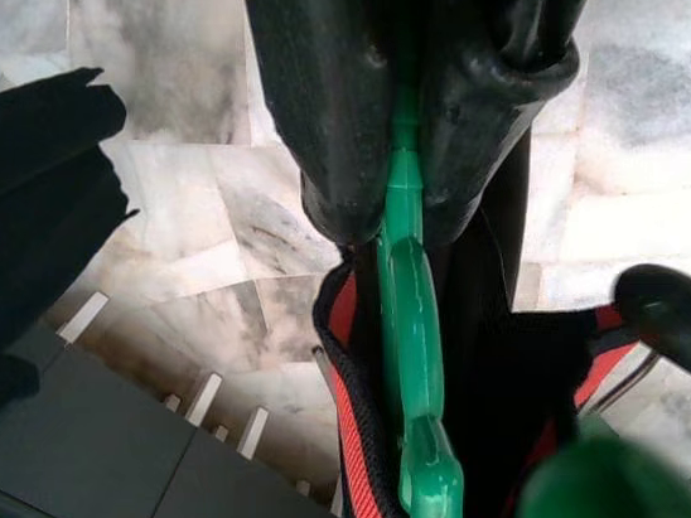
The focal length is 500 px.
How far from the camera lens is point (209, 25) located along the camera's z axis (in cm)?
81.3

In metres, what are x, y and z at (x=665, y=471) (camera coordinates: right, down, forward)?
(0.081, 0.054, 0.123)

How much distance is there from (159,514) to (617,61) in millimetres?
1206

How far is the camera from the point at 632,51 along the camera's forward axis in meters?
0.696

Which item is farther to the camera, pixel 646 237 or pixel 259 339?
pixel 259 339

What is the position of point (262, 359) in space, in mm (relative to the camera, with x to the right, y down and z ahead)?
(-223, 272, 1357)

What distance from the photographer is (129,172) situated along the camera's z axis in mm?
1036

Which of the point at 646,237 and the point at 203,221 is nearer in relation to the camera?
the point at 646,237

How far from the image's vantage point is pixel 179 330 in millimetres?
1368

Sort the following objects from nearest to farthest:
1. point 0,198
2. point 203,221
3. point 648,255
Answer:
point 0,198, point 648,255, point 203,221

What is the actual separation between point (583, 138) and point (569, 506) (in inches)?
30.53

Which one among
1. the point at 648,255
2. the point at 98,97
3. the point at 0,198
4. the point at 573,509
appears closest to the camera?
the point at 573,509

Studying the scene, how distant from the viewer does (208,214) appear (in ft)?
3.491

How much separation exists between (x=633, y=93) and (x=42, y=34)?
966 millimetres

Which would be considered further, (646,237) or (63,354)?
(63,354)

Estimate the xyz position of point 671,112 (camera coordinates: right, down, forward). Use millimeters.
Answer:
(481, -216, 736)

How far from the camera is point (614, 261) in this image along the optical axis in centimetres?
90.9

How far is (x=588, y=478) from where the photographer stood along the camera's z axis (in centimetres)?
12.4

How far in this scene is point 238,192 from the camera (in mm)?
1004

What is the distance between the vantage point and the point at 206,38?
2.710ft

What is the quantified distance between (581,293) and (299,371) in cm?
73.8

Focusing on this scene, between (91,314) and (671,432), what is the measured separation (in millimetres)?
1460

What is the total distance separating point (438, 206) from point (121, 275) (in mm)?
1325
